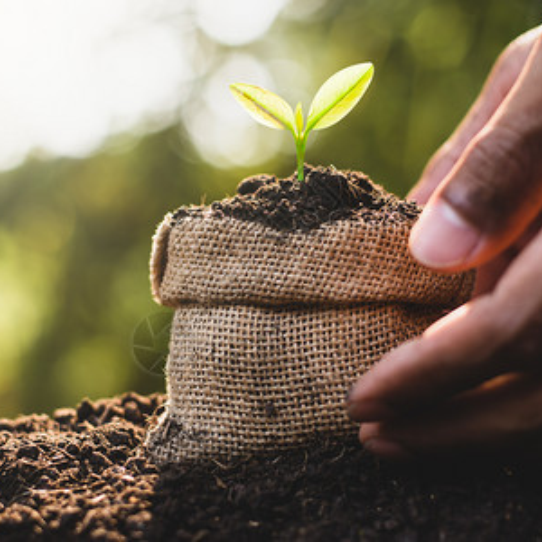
how far is it the sprout located at (320, 105) to the burlap sack located at (280, 327)
Give it in m. Tell me briefly.
Answer:
Around 0.066 m.
Distance between the spot at (392, 438) and the green leaf located at (338, 96) please
Give it in m. Tell me briefly.
Answer:
About 0.097 m, straight-line.
Tell me the distance between the camera and the spot at (259, 257). Give it in m. Tell me briefly.
Answer:
Somewhere near 0.209 m.
What distance is the sprout located at (320, 105) from the camera at? Give it in m. Answer in a sentence.
Answer:
I'd estimate 0.223 m.
the depth at the burlap sack located at (280, 327)? Give it in m. Tell me briefly.
Answer:
Close to 0.207 m.
